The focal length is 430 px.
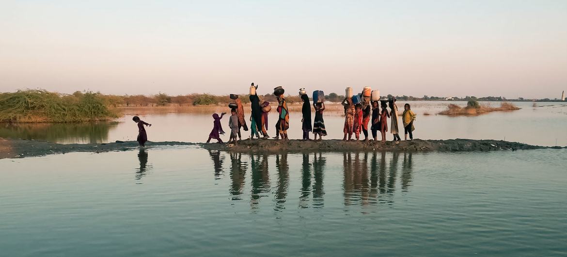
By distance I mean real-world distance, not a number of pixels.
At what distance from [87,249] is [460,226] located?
5.26 meters

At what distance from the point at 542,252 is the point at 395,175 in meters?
5.42

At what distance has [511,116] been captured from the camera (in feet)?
144

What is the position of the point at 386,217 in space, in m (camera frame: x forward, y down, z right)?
(6.96, 1.43, 1.65)

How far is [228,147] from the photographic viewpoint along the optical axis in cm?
1677

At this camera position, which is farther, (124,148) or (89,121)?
(89,121)

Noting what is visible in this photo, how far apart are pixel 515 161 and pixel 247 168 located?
8.12m

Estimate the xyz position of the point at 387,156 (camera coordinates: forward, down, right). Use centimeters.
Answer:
(1457, 94, 351)

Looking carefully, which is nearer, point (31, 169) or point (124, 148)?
point (31, 169)

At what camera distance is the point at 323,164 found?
12992mm

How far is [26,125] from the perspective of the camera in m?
34.0

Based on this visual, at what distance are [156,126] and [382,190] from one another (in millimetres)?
23532

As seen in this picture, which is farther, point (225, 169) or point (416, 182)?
point (225, 169)

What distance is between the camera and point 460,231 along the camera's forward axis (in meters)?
6.27

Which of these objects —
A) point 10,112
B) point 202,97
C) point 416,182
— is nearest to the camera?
point 416,182

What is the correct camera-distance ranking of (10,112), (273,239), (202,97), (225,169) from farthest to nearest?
(202,97) → (10,112) → (225,169) → (273,239)

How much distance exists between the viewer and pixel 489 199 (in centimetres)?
825

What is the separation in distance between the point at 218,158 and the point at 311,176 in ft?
15.3

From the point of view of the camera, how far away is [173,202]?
8188 mm

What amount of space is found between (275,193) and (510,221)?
4282 millimetres

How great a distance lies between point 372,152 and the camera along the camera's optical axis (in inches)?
611

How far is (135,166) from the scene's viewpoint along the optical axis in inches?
500

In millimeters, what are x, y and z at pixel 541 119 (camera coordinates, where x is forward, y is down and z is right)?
(38188, -832, 22682)
